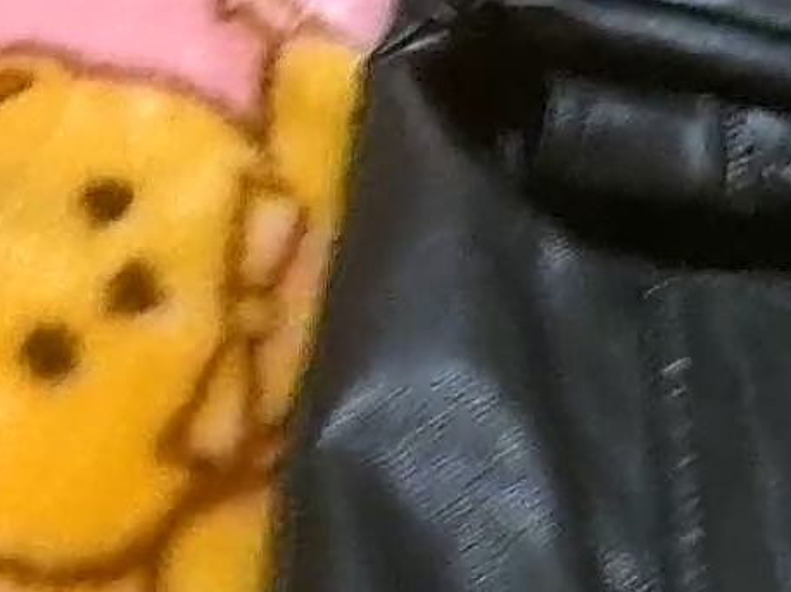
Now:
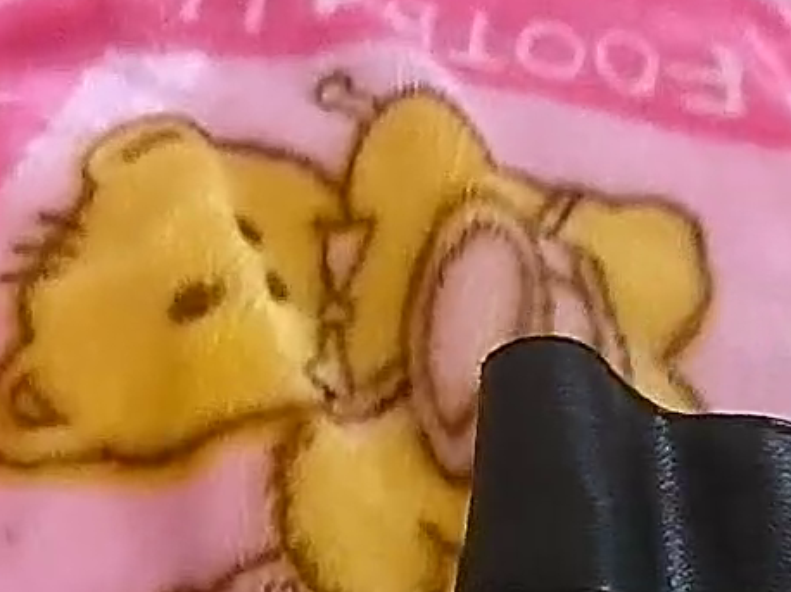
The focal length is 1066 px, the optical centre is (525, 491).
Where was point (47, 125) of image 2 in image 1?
out of view
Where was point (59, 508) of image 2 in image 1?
out of view
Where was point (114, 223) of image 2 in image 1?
out of view
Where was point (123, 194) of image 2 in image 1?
out of view
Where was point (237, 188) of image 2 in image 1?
out of view
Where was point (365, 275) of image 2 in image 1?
out of view
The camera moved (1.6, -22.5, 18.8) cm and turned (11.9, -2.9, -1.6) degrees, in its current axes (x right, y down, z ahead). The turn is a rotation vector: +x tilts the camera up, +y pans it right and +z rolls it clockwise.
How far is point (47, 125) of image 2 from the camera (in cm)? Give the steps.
Match in image 1: out of view, so can't triangulate
Depth ≈ 30.1 cm
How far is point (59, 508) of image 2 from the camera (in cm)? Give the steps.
Match in image 1: out of view, so can't triangulate
Depth ≈ 21.1 cm
